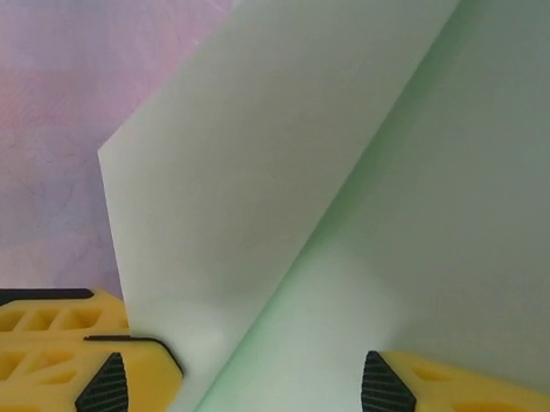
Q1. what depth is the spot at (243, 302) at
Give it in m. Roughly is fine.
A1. 0.12m

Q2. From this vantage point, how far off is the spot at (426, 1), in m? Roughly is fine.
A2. 0.09m

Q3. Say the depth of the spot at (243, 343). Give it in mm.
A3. 124mm

